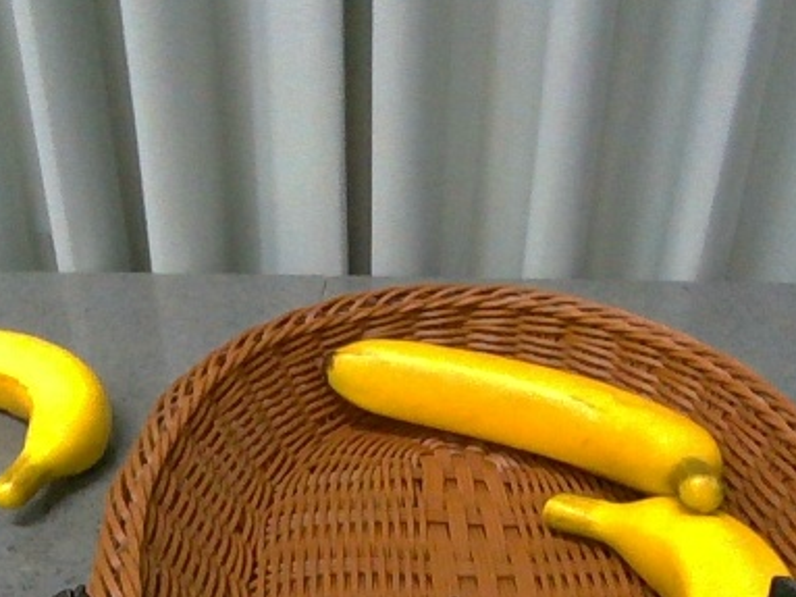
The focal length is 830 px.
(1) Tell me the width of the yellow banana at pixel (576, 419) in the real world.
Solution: 1.5 inches
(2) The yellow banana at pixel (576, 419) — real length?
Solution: 7.0 inches
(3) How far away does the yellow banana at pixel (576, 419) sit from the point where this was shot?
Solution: 13.9 inches
